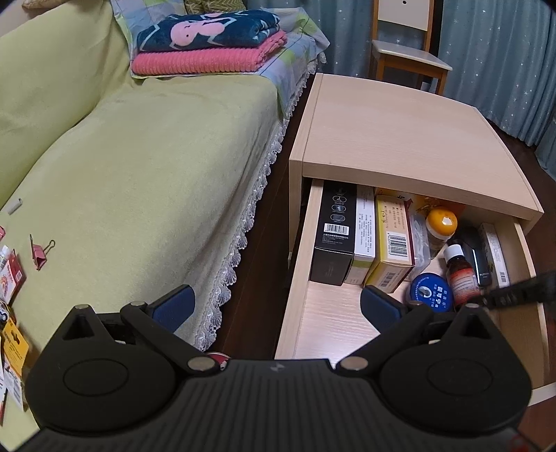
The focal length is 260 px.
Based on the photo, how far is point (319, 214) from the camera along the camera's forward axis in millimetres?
303

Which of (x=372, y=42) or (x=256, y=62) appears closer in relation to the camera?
(x=256, y=62)

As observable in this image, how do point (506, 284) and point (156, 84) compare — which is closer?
point (506, 284)

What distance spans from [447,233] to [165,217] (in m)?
0.386

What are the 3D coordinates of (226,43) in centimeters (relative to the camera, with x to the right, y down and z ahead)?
(-16.6, -57.6, 63.6)

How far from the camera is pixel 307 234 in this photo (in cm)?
28.4

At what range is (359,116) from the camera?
0.366 meters

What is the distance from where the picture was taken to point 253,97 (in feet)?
1.987

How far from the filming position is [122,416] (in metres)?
0.039

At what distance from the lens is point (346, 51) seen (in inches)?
51.94

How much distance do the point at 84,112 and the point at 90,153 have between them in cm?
33.2

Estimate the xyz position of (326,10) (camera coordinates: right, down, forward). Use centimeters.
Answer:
(27.1, -133.2, 113.2)

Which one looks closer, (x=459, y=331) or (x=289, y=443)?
(x=289, y=443)

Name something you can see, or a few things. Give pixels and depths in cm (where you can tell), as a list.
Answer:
- bedside cabinet (400, 139): 32.9 cm
- wooden chair (407, 52): 100.7 cm
- pink binder clip (38, 252)
- yellow-green cover (139, 174): 39.1 cm

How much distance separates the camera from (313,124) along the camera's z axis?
1.135ft

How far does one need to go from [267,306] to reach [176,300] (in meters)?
0.570

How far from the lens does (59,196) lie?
36.8 cm

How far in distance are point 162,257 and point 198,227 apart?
0.292 ft
